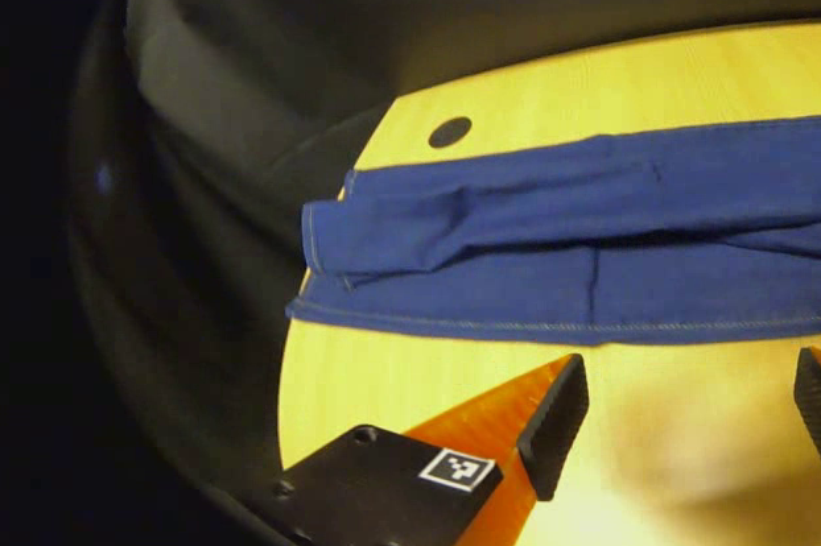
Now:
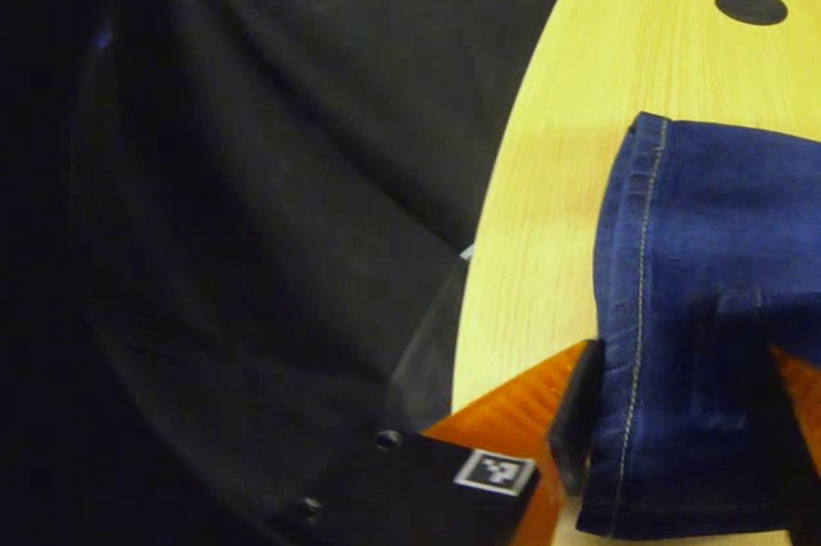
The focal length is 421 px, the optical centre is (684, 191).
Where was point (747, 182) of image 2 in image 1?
[416, 227]
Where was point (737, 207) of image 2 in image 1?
[409, 240]
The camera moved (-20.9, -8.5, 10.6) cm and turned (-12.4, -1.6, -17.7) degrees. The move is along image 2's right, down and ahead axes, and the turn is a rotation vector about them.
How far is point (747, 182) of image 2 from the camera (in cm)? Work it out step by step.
Match in image 1: (416, 227)
Lens distortion: too large to triangulate
Depth: about 16.3 cm
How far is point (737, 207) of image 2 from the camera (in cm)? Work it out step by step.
Match in image 1: (409, 240)
Lens distortion: too large to triangulate
Depth: about 15.7 cm
